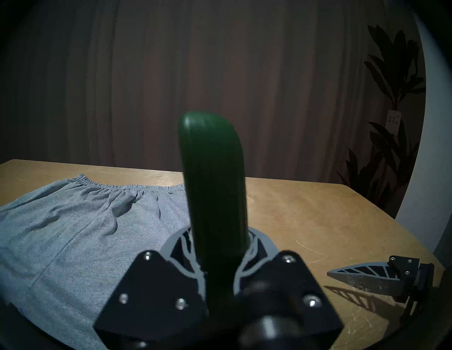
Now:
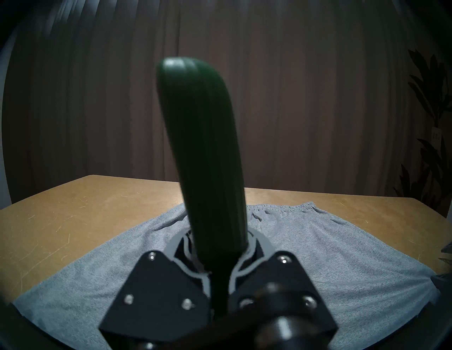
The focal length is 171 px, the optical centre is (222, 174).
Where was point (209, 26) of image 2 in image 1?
[148, 2]
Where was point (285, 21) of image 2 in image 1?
out of view
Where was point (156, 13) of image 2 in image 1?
out of view
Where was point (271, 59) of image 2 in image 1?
[209, 35]
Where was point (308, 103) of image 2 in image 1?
[248, 84]
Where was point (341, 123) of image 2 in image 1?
[282, 106]
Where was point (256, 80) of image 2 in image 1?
[193, 56]
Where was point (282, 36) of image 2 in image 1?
[223, 11]
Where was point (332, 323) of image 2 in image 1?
on the gripper
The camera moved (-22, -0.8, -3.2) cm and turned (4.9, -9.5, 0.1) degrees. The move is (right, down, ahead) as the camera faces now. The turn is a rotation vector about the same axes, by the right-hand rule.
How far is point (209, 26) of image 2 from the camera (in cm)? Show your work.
Same point in image 1: (148, 2)
Lens distortion: too large to triangulate
Estimated depth ≈ 98.7 cm
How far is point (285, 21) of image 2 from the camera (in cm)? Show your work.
Same point in image 1: out of view, so can't triangulate
Estimated depth ≈ 90.6 cm
